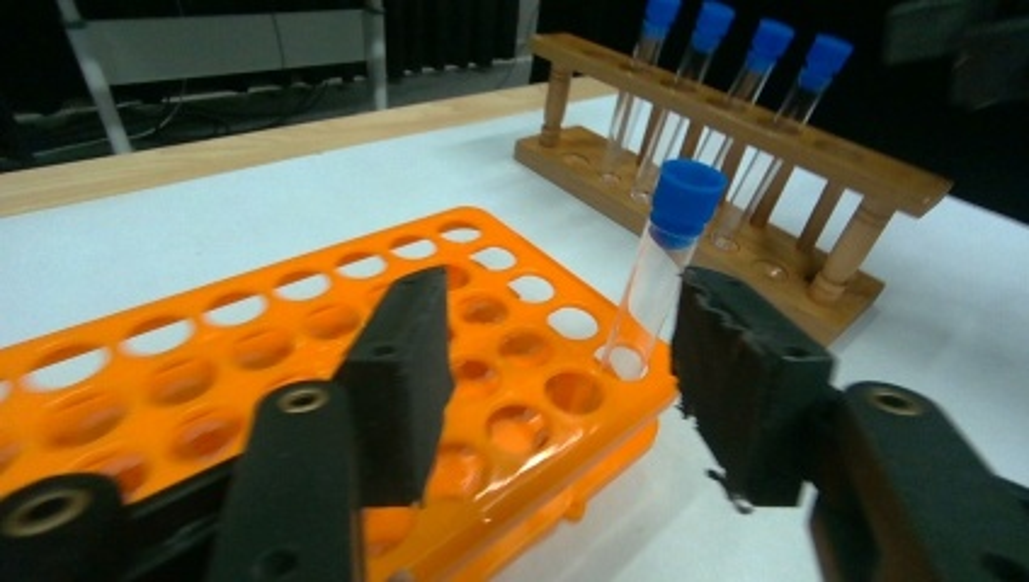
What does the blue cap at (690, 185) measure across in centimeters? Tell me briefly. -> Maybe 1.5 centimeters.
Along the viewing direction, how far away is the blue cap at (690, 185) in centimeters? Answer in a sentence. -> The depth is 12.4 centimeters.
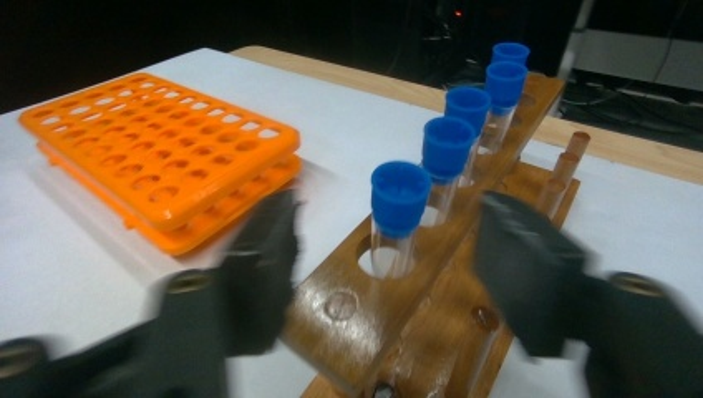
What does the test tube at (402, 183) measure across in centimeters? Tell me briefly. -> Maybe 1.3 centimeters.
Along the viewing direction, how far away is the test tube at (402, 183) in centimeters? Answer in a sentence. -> The depth is 10.1 centimeters.
